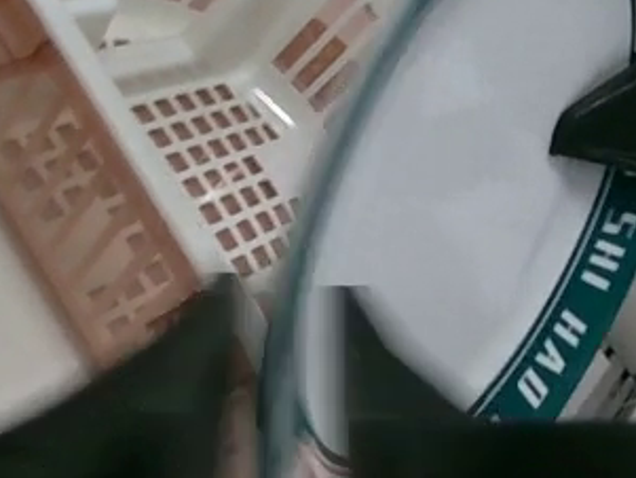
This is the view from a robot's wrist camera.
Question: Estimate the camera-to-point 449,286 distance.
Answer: About 22cm

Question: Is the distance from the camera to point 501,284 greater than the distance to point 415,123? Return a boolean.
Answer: True

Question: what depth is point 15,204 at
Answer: About 47cm

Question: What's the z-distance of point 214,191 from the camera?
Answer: About 60cm

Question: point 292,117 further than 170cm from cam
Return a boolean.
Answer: False

